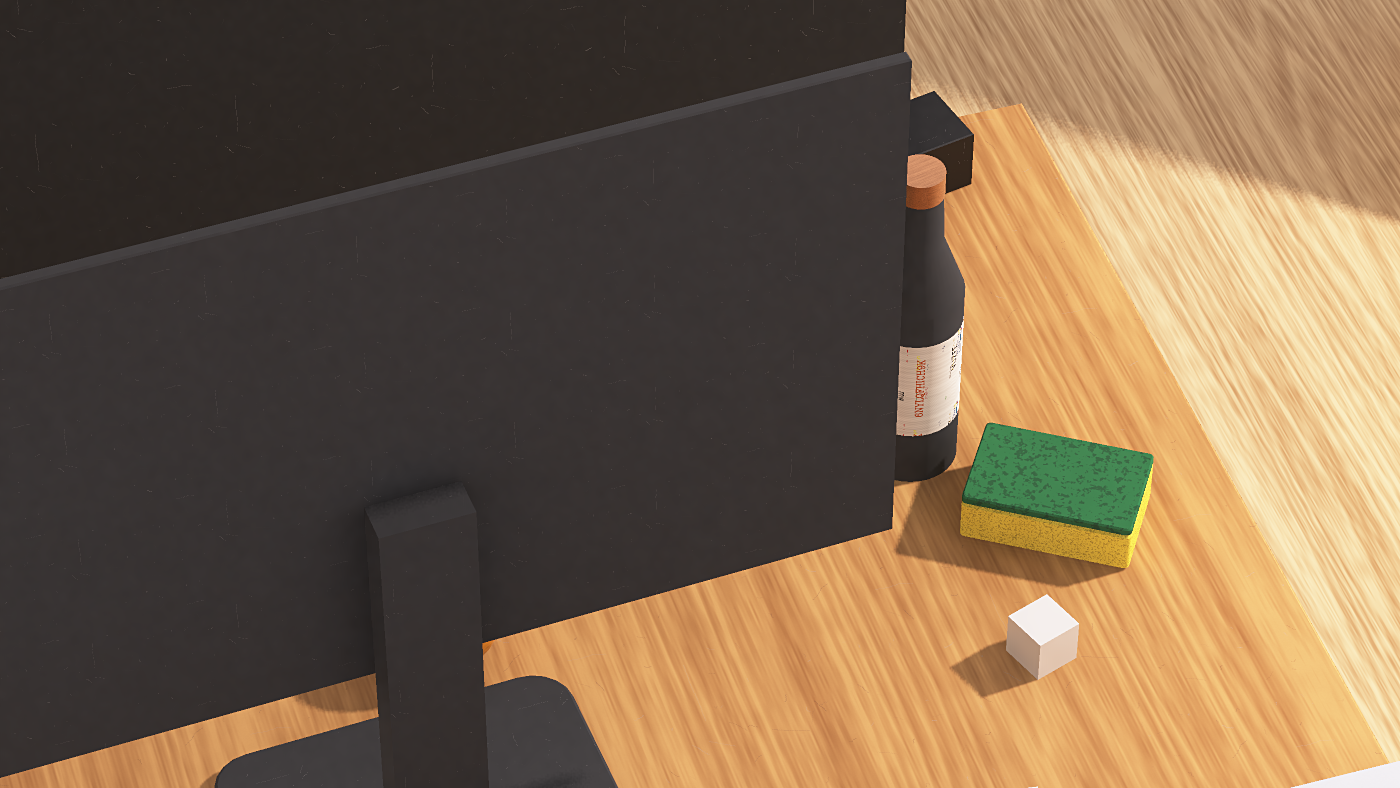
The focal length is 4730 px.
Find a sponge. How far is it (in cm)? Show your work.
Position in the image: (1056, 495)
Edge pixels: (968, 477), (1144, 512)
Apparent size = sqrt((1144 - 968)^2 + (512 - 477)^2) = 179 px
Physical size: about 10.9 cm
Depth = focal length * physical size / apparent size = 4730 * 10.9 / 179 = 288.0 cm
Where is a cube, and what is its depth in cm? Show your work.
Position in the image: (1042, 637)
Edge pixels: (1011, 654), (1073, 619)
Apparent size = sqrt((1073 - 1011)^2 + (654 - 619)^2) = 71 px
Physical size: about 4.4 cm
Depth = focal length * physical size / apparent size = 4730 * 4.4 / 71 = 293.1 cm
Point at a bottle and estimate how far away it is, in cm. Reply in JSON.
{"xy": [928, 331], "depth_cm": 284.7}
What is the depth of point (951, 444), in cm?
293.3
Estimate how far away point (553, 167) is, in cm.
241.5
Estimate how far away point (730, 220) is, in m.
2.488
